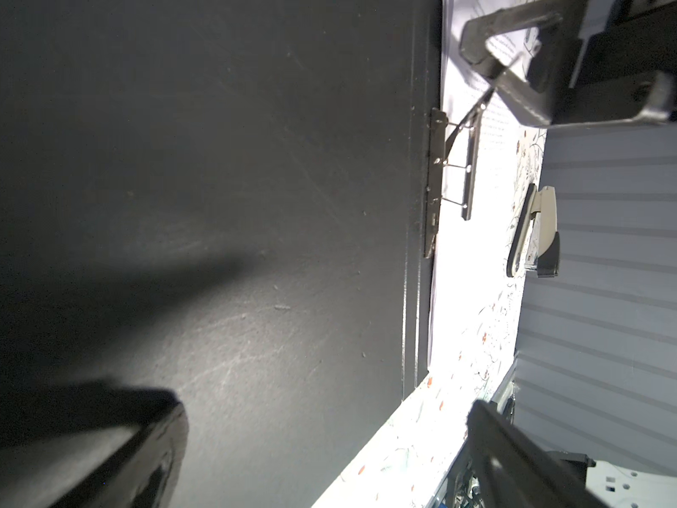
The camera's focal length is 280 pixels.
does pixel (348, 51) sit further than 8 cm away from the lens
yes

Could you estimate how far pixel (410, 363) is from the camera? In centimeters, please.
23.2 cm

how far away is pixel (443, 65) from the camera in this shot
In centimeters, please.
19.5 cm

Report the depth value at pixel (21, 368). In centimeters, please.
6.2 cm

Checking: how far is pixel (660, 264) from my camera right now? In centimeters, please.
52.5 cm

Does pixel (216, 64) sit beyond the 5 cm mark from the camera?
yes

